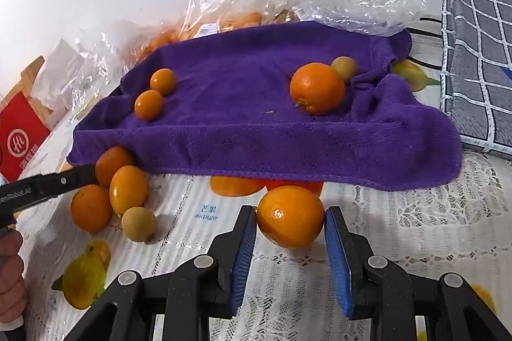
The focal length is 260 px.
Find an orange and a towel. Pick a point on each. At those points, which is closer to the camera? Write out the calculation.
Orange: at (290, 217), depth ≈ 11.4 cm
Towel: at (269, 115), depth ≈ 22.0 cm
Compare the depths: 11.4 < 22.0
Closer to the camera: orange
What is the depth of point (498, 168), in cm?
13.8
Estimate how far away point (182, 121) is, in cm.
24.0
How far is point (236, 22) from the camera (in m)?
0.37
